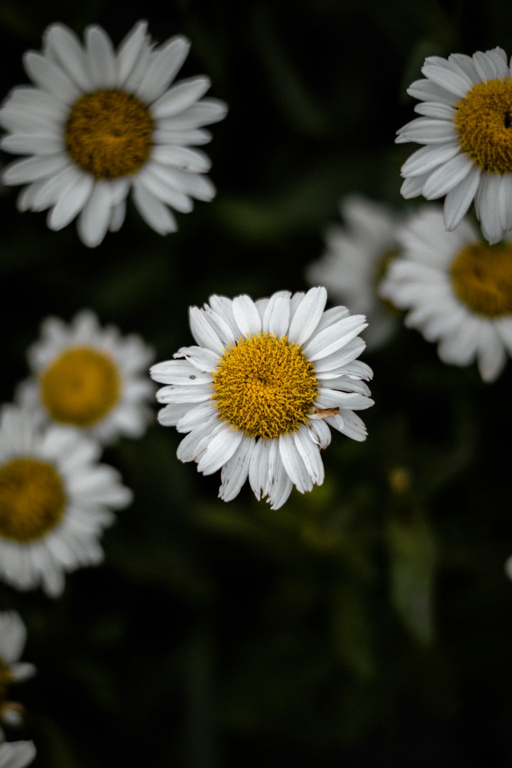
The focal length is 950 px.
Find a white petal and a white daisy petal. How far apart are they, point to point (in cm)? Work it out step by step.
White petal: pixel (95, 215), depth: about 25.4 cm
White daisy petal: pixel (101, 58), depth: about 25.1 cm
Offset across the image: about 4.1 cm
Depth offset = 25.4 - 25.1 = 0.3 cm
Total distance = sqrt(offset across the image^2 + depth offset^2) = sqrt(4.1^2 + 0.3^2) = 4.1 cm
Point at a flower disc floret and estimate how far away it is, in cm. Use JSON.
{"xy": [264, 386], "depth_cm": 21.3}
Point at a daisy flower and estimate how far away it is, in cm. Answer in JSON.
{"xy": [265, 389], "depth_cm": 21.2}
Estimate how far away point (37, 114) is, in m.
0.255
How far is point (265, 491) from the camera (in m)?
0.209
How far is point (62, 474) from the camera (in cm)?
30.8
